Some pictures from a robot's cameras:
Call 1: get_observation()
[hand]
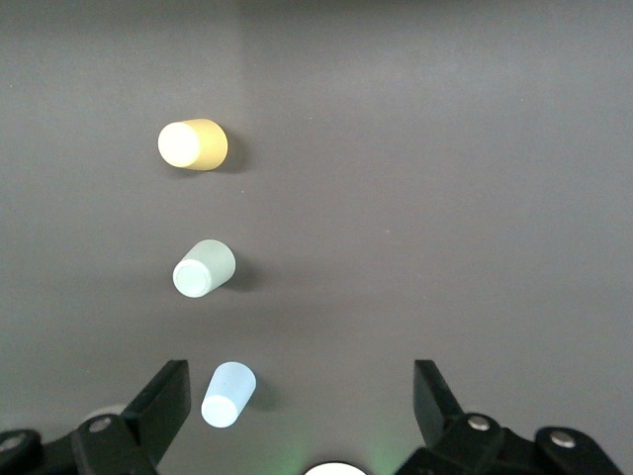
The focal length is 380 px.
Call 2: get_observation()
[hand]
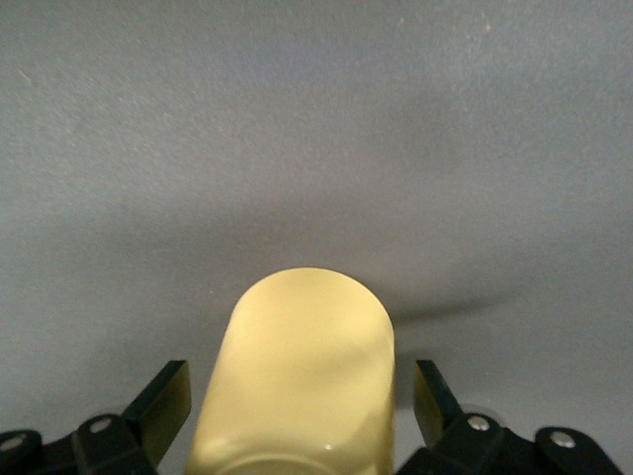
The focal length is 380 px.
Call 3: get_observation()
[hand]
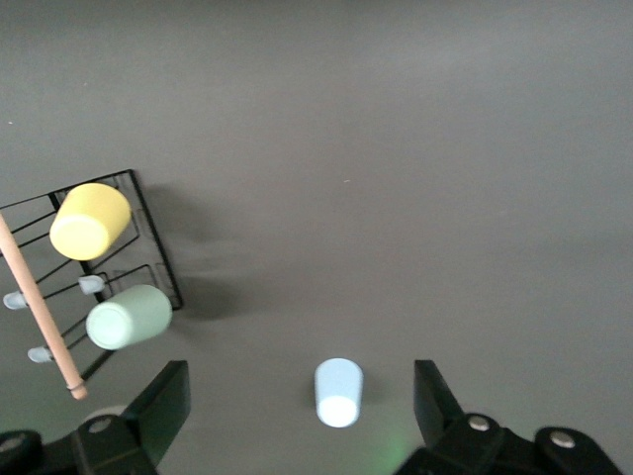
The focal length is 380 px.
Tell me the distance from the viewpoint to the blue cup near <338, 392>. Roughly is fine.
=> 565 millimeters
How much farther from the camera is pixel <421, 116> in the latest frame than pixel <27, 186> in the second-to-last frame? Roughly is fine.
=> 355 millimeters
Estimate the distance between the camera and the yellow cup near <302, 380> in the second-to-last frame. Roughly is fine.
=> 108 millimeters
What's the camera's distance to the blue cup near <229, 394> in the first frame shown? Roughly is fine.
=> 587 millimeters
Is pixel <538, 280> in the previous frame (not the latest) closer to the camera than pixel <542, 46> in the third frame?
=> Yes
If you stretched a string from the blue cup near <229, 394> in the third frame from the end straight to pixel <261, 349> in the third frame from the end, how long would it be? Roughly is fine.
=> 90 millimeters
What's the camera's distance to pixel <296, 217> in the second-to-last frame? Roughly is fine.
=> 157 millimeters
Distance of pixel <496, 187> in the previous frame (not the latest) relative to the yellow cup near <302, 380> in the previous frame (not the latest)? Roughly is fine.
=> 106 millimeters
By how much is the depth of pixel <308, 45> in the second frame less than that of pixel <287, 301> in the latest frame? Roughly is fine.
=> 467 millimeters
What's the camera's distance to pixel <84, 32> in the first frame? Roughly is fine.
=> 547 millimeters
